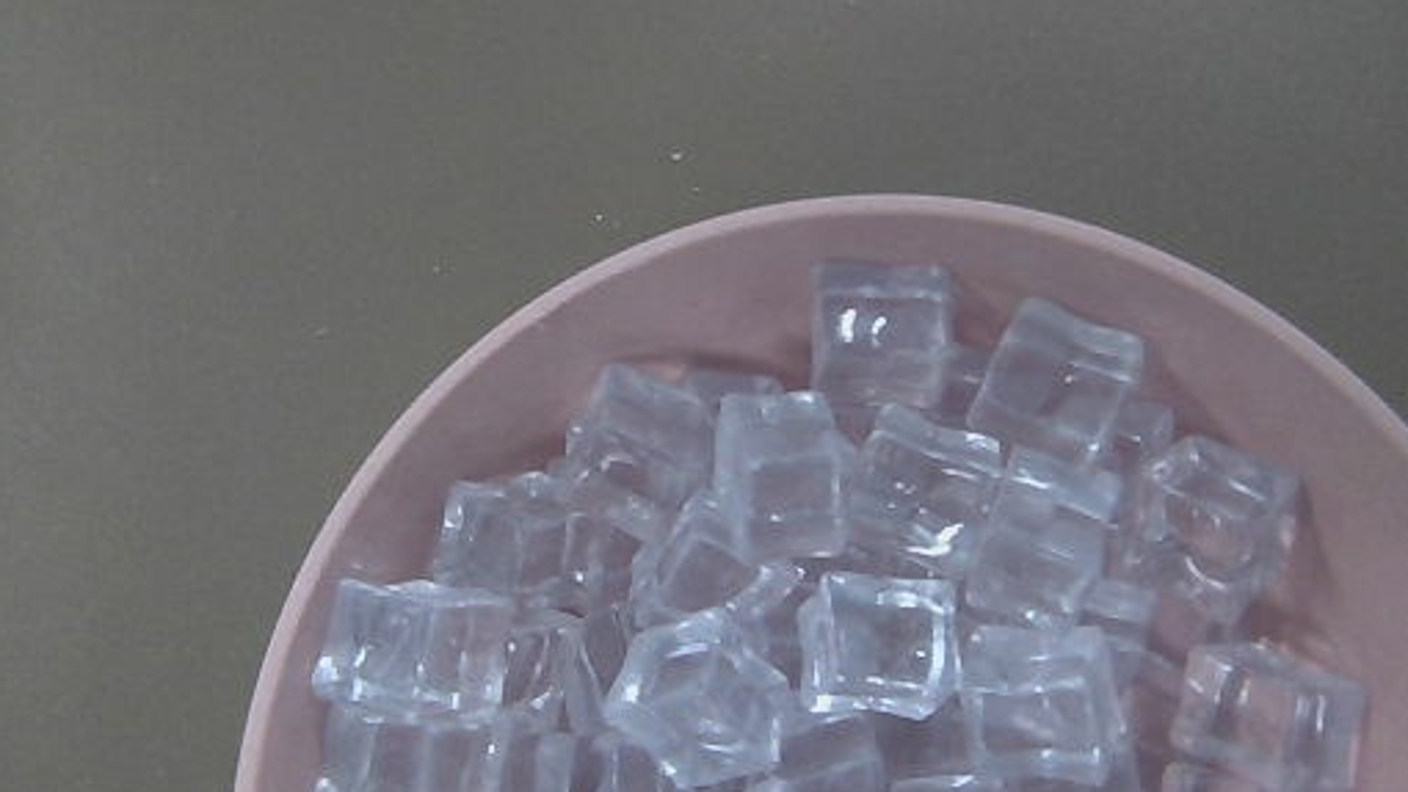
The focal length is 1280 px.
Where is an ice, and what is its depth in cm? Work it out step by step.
Pixel: (876, 647)
Endpoints: (802, 645), (956, 645)
Span in the image = 956 - 802 = 154 px
Real span ≈ 2.7 cm
Distance = focal length · real span / span in the image = 1280 · 2.7 / 154 = 22.4 cm
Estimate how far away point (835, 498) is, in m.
0.228
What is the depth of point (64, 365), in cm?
32.6
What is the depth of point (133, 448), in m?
0.319
